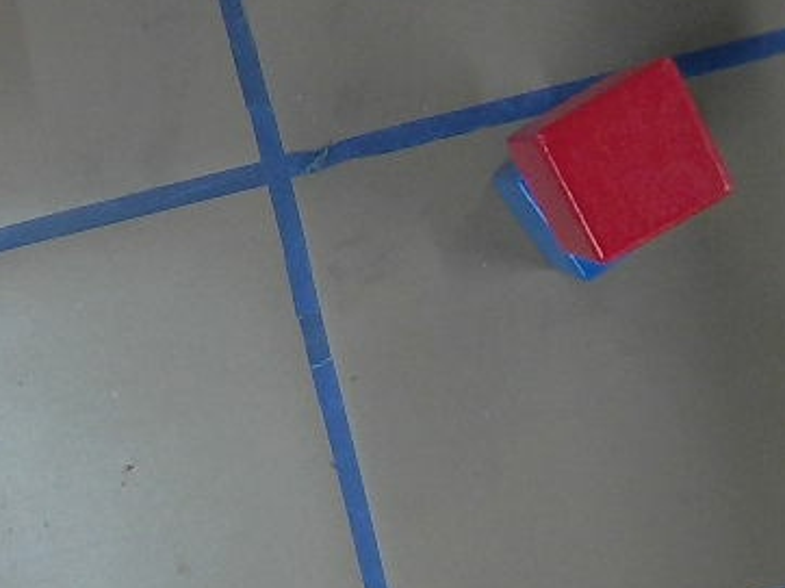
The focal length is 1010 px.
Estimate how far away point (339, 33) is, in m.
0.408
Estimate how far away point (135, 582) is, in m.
0.456
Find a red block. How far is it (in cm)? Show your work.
Pixel: (621, 161)
Opposite edges: (584, 94), (660, 233)
Size in pixels = sqrt((660 - 584)^2 + (233 - 94)^2) = 158 px
Actual size ≈ 5.2 cm
Depth = focal length * actual size / size in pixels = 1010 * 5.2 / 158 = 33.2 cm
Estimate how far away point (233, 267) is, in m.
0.427
